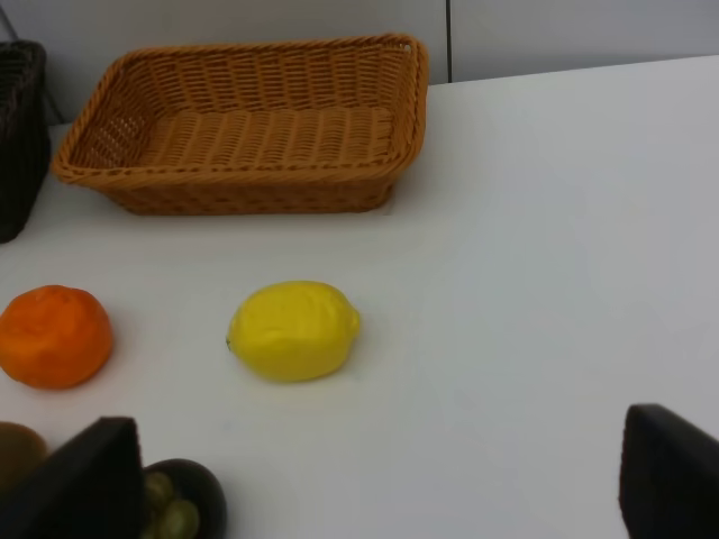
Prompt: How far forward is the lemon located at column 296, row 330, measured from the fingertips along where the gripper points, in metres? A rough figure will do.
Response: approx. 0.28 metres

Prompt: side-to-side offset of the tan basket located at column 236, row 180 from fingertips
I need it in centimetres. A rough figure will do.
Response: 9 centimetres left

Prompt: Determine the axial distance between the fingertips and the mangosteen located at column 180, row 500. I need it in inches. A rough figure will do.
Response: approx. 7 inches

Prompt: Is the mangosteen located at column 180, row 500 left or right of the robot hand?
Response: left

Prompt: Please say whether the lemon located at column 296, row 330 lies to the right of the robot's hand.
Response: nope

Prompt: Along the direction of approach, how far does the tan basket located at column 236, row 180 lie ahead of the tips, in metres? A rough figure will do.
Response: approx. 0.39 metres

